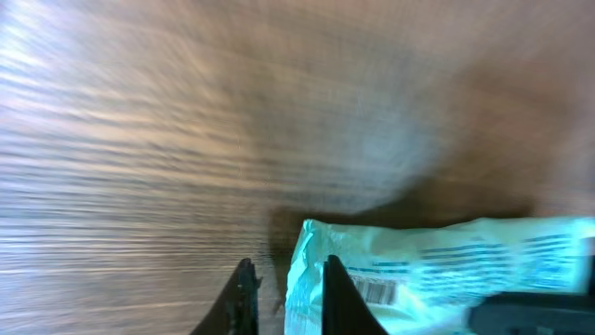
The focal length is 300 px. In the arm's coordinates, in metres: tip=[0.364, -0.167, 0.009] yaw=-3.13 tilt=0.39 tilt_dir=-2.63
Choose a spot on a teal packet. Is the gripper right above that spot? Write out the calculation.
Teal packet: at (424, 273)
Going straight down, the gripper lands at: (277, 243)
Offset right in the image ≈ 0.054 m
Offset up in the image ≈ -0.013 m
Image right, in the arm's axes = (cos(yaw), sin(yaw)) = (cos(-3.13), sin(-3.13)) = (-1.000, -0.012)
Image up, in the arm's axes = (-sin(yaw), cos(yaw)) = (0.012, -1.000)
Move = offset right × image right + offset up × image up = 0.054 × (-1.000, -0.012) + (-0.013) × (0.012, -1.000) = (-0.054, 0.012) m
New position = tip + move = (0.364, -0.167) + (-0.054, 0.012) = (0.310, -0.155) m
Distance to move = √((-0.054)² + 0.012²) = 0.055 m
Lined up (within 0.02 m)? 0.055 ≥ 0.02, so no
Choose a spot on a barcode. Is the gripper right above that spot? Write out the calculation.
Barcode: at (376, 289)
Going straight down, the gripper lands at: (277, 243)
Offset right in the image ≈ 0.035 m
Offset up in the image ≈ -0.017 m
Image right, in the arm's axes = (cos(yaw), sin(yaw)) = (cos(-3.13), sin(-3.13)) = (-1.000, -0.012)
Image up, in the arm's axes = (-sin(yaw), cos(yaw)) = (0.012, -1.000)
Move = offset right × image right + offset up × image up = 0.035 × (-1.000, -0.012) + (-0.017) × (0.012, -1.000) = (-0.035, 0.017) m
New position = tip + move = (0.364, -0.167) + (-0.035, 0.017) = (0.329, -0.150) m
Distance to move = √((-0.035)² + 0.017²) = 0.039 m
Lined up (within 0.02 m)? 0.039 ≥ 0.02, so no
